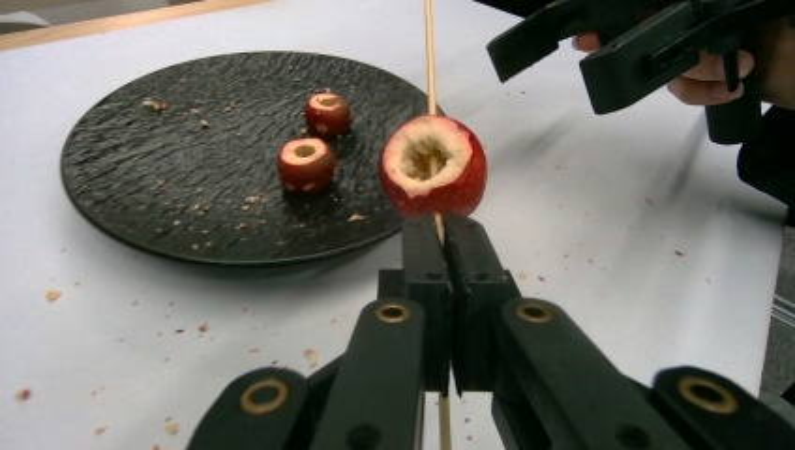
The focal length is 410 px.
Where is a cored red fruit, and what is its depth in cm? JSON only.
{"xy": [432, 173], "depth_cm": 10.0}
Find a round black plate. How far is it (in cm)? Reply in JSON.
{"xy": [173, 180], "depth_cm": 20.7}
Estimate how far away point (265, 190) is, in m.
0.213
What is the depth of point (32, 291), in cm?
16.8
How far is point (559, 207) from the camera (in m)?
0.244
